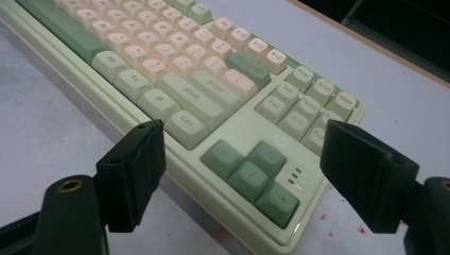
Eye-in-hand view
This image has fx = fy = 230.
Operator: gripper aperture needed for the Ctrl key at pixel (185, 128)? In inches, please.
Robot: ~0.9 inches
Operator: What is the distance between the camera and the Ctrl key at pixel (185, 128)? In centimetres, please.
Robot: ~13.3 centimetres
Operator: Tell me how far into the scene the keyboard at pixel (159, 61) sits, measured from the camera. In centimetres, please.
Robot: ~16.9 centimetres
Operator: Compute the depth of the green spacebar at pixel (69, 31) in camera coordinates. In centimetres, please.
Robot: ~16.1 centimetres
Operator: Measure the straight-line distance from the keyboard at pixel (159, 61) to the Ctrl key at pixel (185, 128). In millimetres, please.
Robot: ~66 millimetres
